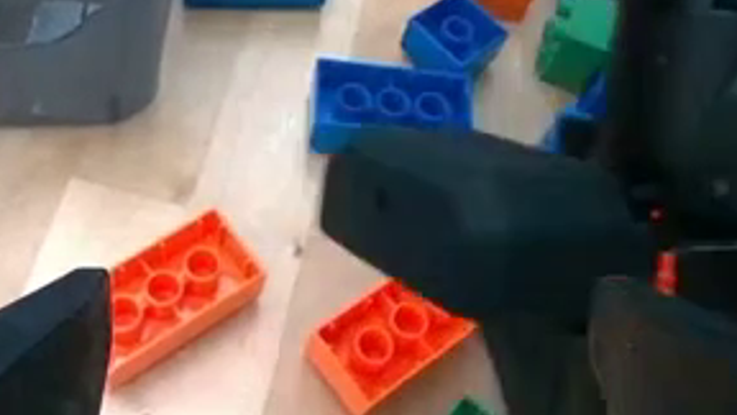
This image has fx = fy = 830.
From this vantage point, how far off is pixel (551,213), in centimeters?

~16.1 cm.

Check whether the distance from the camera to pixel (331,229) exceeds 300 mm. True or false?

False.

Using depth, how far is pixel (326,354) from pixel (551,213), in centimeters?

~14.2 cm.

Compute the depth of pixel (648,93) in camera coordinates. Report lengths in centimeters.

~19.6 cm.

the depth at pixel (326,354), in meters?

~0.286 m.

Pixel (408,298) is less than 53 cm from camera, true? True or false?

True.

